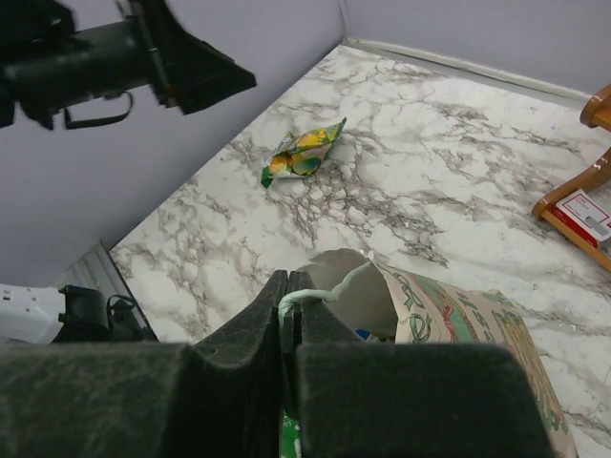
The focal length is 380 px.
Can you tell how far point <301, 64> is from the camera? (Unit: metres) about 0.887m
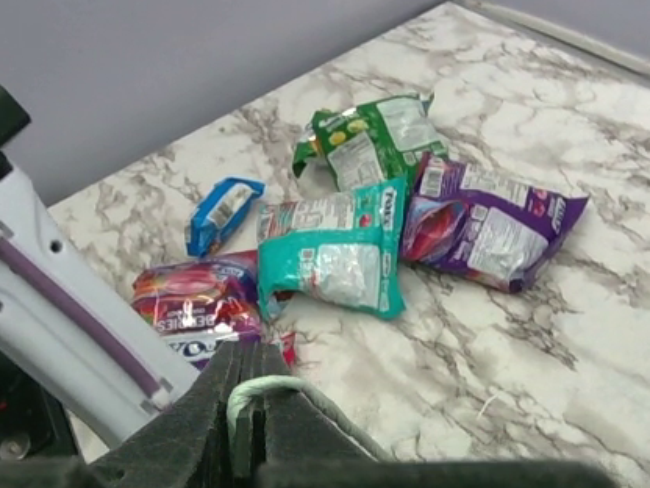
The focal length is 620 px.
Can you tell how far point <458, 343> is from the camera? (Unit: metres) about 0.527m
